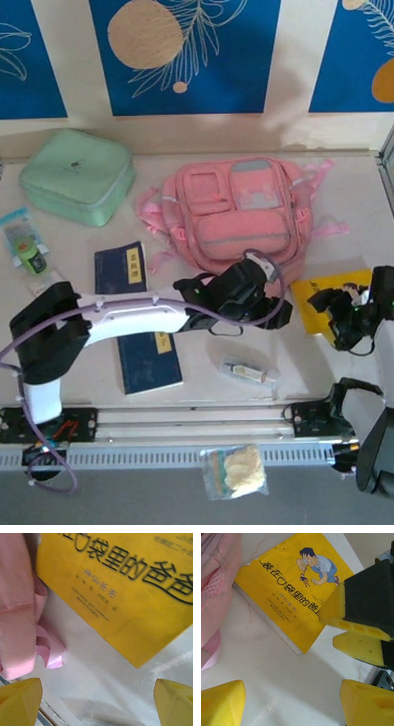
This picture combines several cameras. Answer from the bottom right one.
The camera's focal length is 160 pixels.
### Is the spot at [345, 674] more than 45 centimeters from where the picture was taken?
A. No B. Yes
A

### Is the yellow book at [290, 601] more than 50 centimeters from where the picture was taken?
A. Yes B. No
B

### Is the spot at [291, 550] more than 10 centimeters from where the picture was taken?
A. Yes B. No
A

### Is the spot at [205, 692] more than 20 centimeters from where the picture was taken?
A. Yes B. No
B

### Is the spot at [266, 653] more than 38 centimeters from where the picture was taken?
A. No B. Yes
A

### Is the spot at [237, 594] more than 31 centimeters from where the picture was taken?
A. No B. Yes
A

